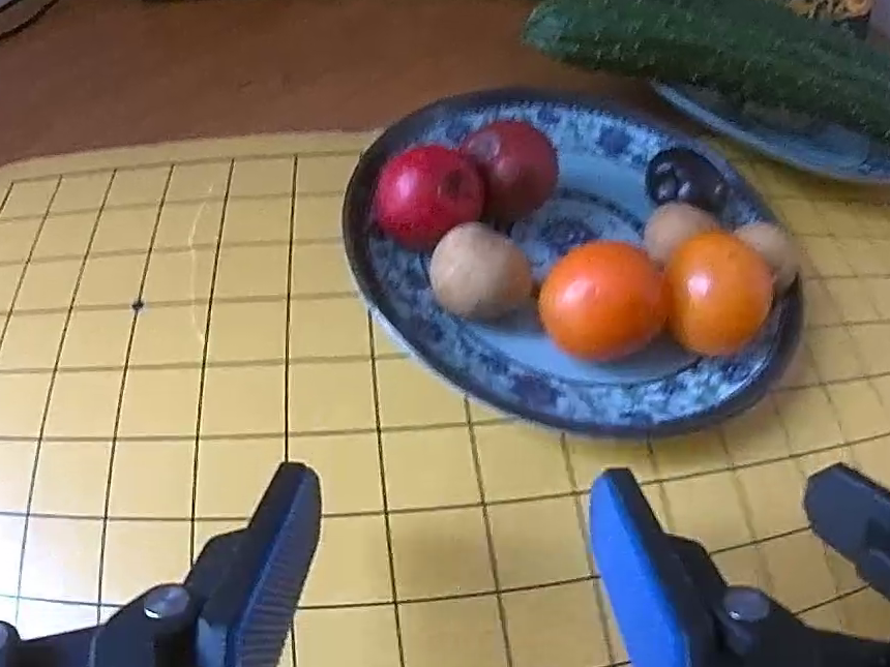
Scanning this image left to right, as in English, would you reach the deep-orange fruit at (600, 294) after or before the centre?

after

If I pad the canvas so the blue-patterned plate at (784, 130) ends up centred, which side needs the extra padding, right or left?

right

